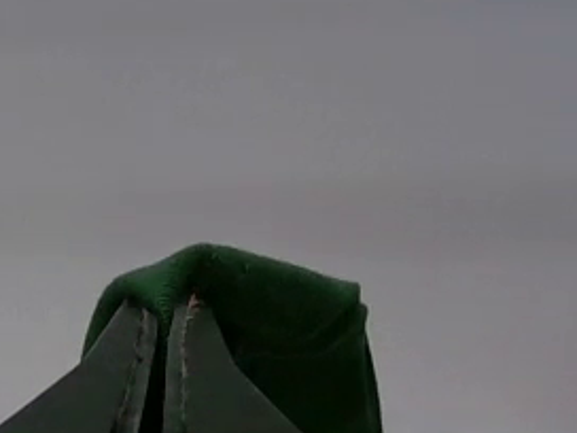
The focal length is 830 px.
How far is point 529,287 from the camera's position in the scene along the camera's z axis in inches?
29.33

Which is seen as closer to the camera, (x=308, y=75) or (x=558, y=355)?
(x=308, y=75)

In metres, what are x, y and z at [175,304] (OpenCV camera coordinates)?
(-0.018, 0.014, 0.133)

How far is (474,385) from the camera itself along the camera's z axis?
0.785 metres

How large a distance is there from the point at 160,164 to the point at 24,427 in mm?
643

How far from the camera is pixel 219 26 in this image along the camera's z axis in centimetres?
67.1

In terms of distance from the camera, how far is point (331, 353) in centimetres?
16.4

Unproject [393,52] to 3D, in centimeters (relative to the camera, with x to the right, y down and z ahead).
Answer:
(8.2, -13.1, 67.3)

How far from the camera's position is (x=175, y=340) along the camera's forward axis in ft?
0.376

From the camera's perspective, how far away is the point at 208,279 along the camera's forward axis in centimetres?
14.4

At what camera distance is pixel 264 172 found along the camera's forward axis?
0.716 m

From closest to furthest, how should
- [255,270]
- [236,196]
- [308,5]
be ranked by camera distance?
[255,270]
[308,5]
[236,196]

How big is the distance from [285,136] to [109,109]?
0.152 meters

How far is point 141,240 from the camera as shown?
0.746 m

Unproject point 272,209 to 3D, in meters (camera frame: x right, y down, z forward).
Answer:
(-0.015, -0.007, 0.728)

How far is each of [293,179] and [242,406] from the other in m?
0.628

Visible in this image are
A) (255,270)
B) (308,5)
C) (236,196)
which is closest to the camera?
(255,270)

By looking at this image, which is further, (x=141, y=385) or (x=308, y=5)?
(x=308, y=5)

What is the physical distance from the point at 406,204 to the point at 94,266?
287 mm

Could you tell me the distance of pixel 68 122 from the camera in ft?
2.318

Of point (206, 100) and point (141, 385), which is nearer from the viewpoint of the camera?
point (141, 385)

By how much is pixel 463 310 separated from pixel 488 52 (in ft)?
0.754

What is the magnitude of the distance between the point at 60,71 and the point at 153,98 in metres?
0.083
